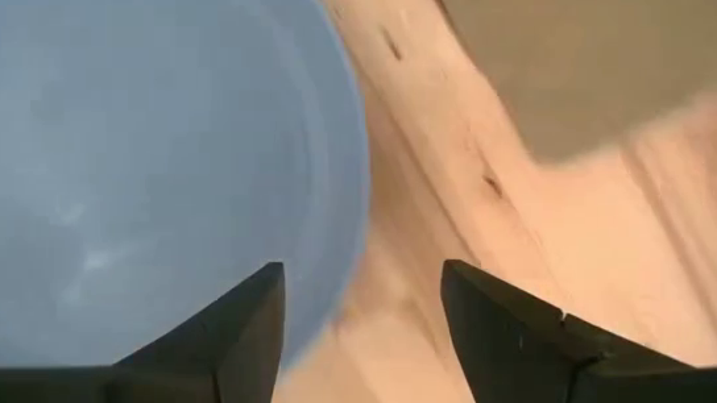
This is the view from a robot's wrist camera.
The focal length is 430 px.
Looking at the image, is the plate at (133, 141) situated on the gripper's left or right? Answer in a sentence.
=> For alignment with the plate at (133, 141), the direction of travel is left.
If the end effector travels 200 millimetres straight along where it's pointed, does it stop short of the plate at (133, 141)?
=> no
